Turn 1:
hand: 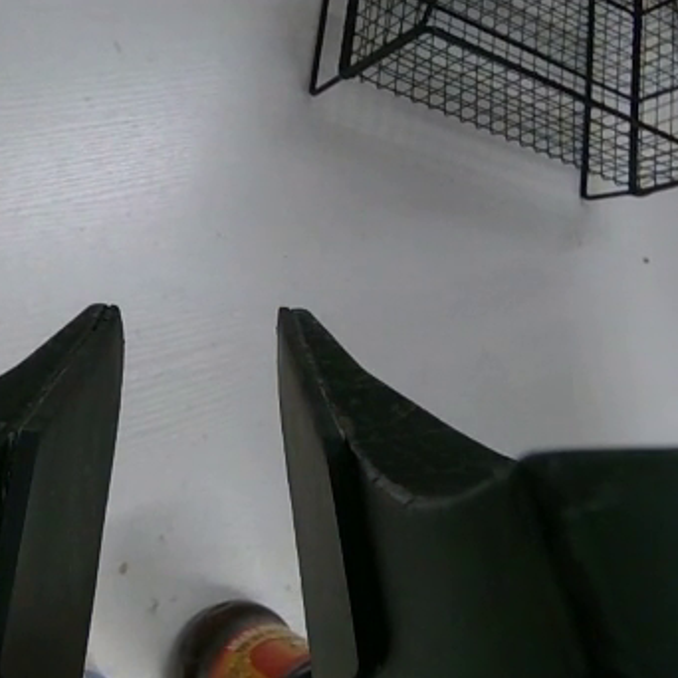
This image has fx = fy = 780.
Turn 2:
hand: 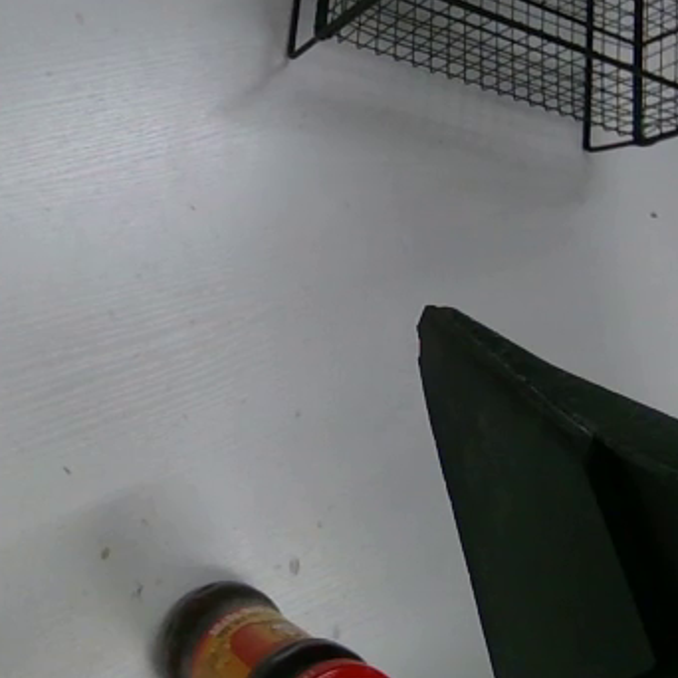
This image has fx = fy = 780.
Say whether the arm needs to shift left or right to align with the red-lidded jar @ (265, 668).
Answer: right
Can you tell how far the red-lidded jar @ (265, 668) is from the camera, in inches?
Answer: 12.1 inches
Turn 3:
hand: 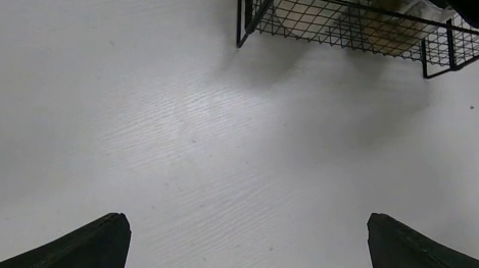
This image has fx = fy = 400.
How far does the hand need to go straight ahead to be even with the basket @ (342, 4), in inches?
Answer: 9.6 inches
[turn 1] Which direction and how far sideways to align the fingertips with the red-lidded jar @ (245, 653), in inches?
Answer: right 0.5 inches
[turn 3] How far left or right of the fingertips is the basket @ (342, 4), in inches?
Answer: right 2.9 inches
